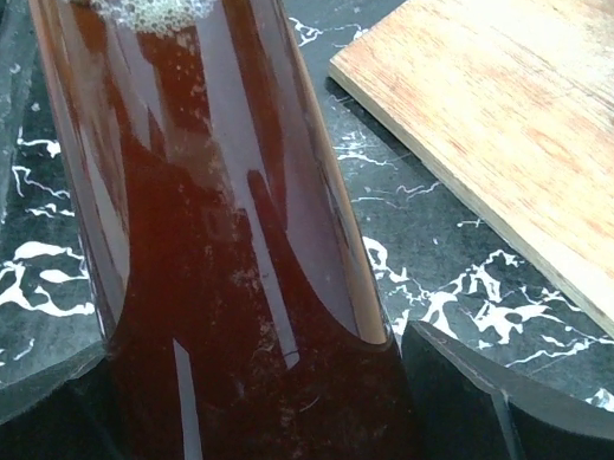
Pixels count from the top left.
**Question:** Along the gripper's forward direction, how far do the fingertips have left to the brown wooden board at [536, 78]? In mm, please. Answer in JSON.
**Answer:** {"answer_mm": 194}

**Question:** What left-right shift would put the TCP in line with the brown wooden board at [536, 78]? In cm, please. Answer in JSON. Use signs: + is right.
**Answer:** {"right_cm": 15.3}

